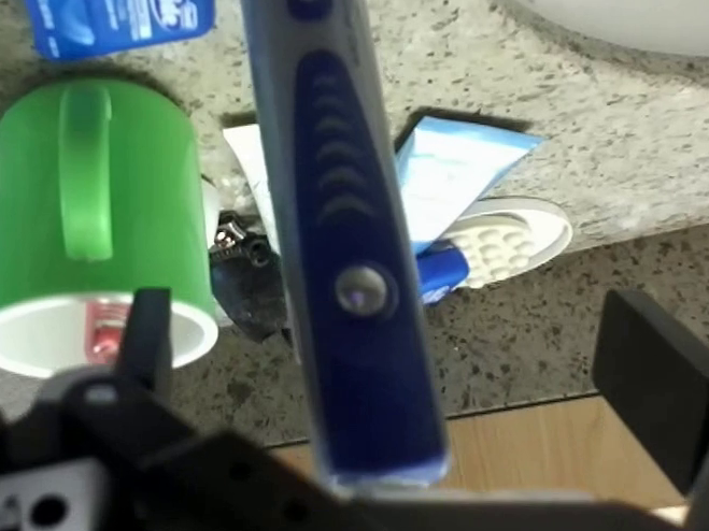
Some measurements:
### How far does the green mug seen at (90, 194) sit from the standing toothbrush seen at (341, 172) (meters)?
0.092 meters

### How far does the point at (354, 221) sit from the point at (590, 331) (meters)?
0.325 meters

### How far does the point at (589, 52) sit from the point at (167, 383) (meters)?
0.217 meters

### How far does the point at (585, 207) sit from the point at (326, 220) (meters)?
0.288 meters

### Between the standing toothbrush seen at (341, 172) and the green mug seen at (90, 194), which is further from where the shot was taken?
My answer is the green mug.

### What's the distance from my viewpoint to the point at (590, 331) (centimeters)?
43.4 centimeters or so.

